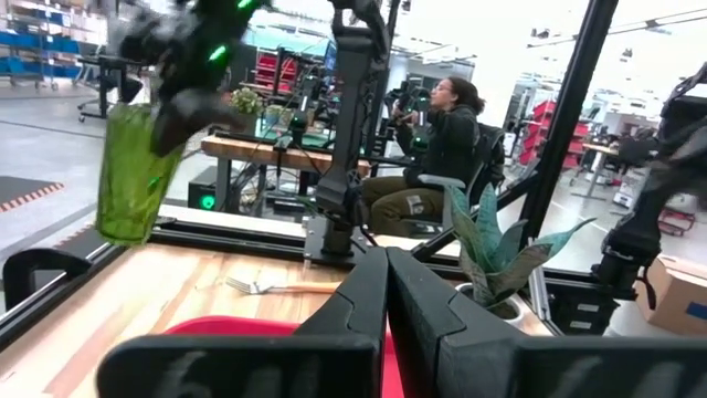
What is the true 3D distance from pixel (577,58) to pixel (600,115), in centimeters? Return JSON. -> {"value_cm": 525.5}
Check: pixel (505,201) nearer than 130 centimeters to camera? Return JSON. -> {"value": true}
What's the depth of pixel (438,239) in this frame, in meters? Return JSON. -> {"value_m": 0.704}
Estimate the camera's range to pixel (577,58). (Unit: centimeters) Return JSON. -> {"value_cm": 61.6}
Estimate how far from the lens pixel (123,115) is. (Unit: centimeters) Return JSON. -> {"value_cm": 38.1}
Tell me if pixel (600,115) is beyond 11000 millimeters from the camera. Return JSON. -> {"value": false}
